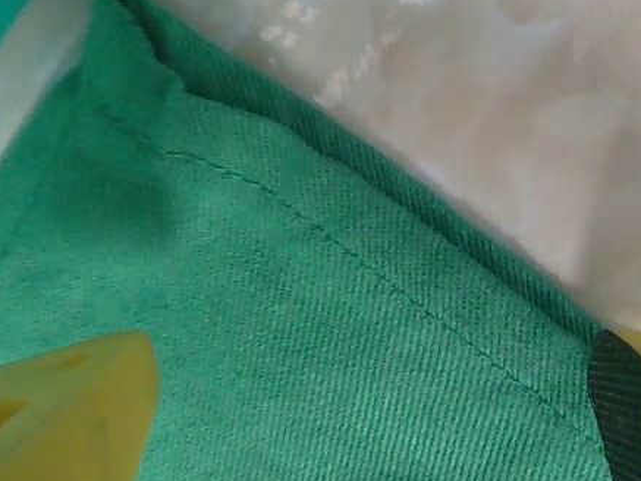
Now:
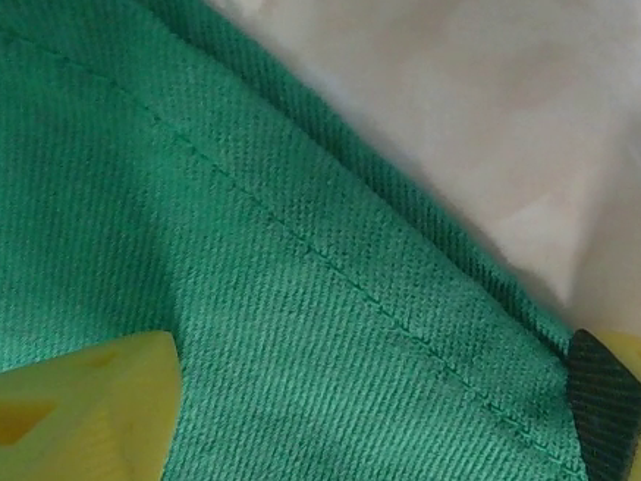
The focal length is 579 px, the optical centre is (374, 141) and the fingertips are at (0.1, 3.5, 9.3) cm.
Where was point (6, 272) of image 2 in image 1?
[175, 344]
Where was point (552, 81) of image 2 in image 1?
[629, 164]
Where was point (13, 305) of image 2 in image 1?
[180, 373]
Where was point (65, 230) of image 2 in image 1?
[223, 308]
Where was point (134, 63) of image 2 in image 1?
[279, 172]
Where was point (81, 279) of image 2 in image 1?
[235, 349]
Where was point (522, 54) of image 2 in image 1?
[601, 143]
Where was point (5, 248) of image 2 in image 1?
[175, 324]
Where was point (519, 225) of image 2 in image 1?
[614, 287]
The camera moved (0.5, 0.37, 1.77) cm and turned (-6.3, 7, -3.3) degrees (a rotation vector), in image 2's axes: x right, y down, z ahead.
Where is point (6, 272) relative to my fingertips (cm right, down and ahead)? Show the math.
Match in image 1: (175, 344)
Lens distortion: small
With the camera's turn undone = (175, 344) rotated by (6.3, -7, 3.3) degrees = (90, 269)
Parallax in x = 90 - 6 = 84 px
Pixels from centre = 90 - 374 = -284 px
Depth = (focal length * move right - pixels from centre * move ahead) / parallax = (579 * 0.5 - (-284) * 1.77) / 84 = (289.5 - (-502.68)) / 84 = 792.18 / 84 = 9.4 cm
Right of the camera = (x - centre x) * depth / focal length = (6 - 374) * 9.4 / 579 = -6.0 cm
Down from the camera = (y - centre y) * depth / focal length = (272 - 141) * 9.4 / 579 = 2.1 cm
Offset = (right, down, depth) - fingertips = (-6.0, 2.1, 9.4) - (0.1, 3.5, 9.3) = (-6.1, -1.4, 0.1) cm
Would closing now pinch that exact spot? no
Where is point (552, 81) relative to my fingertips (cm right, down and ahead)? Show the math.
Match in image 1: (629, 164)
Lens distortion: small
With the camera's turn undone = (629, 164) rotated by (6.3, -7, 3.3) degrees = (549, 113)
Parallax in y = 113 - 81 = 32 px
Pixels from centre = 113 - 141 = -28 px
Depth = (focal length * move down - pixels from centre * move ahead) / parallax = (579 * 0.37 - (-28) * 1.77) / 32 = (214.23 - (-49.56)) / 32 = 263.79 / 32 = 8.2 cm
Right of the camera = (x - centre x) * depth / focal length = (552 - 374) * 8.2 / 579 = 2.5 cm
Down from the camera = (y - centre y) * depth / focal length = (81 - 141) * 8.2 / 579 = -0.8 cm
Offset = (right, down, depth) - fingertips = (2.5, -0.8, 8.2) - (0.1, 3.5, 9.3) = (2.4, -4.3, -1.1) cm
Would closing now pinch that exact spot? no
